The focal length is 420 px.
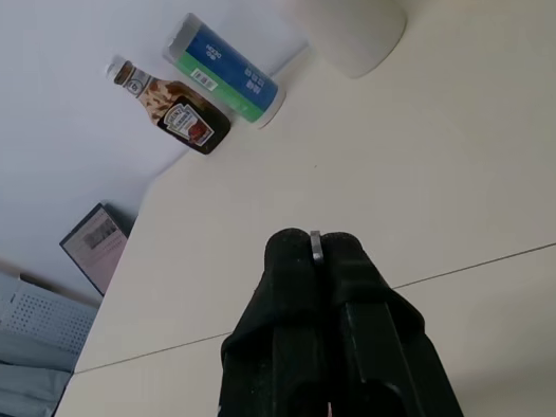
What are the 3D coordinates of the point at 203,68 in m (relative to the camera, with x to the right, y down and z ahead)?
(-0.092, -0.173, 0.514)

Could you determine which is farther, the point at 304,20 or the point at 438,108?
the point at 304,20

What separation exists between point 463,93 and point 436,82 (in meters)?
0.037

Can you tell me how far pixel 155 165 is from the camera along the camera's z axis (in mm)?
873

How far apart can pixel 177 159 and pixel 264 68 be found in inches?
11.79

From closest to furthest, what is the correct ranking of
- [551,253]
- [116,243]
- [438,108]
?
1. [551,253]
2. [438,108]
3. [116,243]

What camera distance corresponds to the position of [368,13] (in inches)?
15.24

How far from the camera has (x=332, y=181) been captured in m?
0.373

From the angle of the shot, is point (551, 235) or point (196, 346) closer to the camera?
point (551, 235)

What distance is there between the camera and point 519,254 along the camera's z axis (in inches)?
8.23

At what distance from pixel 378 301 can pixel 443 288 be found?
0.181 meters

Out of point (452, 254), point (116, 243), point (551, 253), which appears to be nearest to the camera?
point (551, 253)

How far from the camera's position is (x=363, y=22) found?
38.9 centimetres

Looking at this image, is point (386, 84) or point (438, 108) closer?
point (438, 108)

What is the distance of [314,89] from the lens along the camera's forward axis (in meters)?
0.501

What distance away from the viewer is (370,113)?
38.1 cm

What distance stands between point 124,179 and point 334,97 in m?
0.634

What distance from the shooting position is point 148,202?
84.3cm

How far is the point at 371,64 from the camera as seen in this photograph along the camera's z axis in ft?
1.348

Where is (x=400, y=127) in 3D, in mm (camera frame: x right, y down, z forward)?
(98, -65, 338)

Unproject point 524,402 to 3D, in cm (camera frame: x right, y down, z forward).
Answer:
(10.4, 8.2, 17.4)

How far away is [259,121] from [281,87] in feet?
0.185

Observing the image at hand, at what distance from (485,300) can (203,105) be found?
0.535 meters
